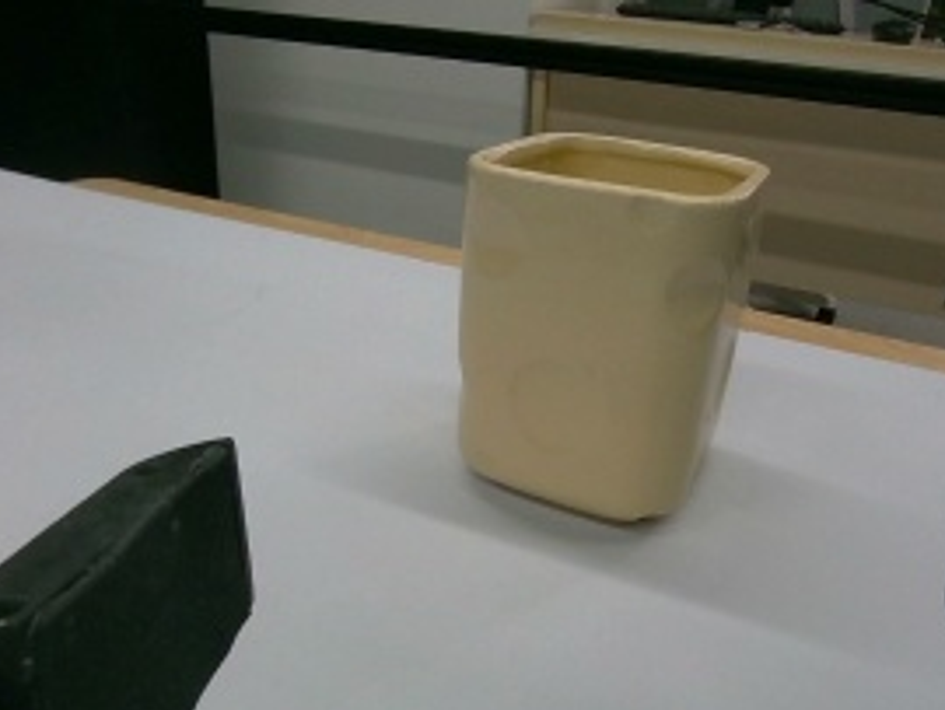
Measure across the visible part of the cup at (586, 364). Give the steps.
True size: about 13.0 cm
Edges: (565, 505), (621, 142)
Apparent size = sqrt((621 - 565)^2 + (505 - 142)^2) = 367 px
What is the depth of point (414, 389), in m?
0.329
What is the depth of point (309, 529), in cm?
24.2
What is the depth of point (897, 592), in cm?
23.4
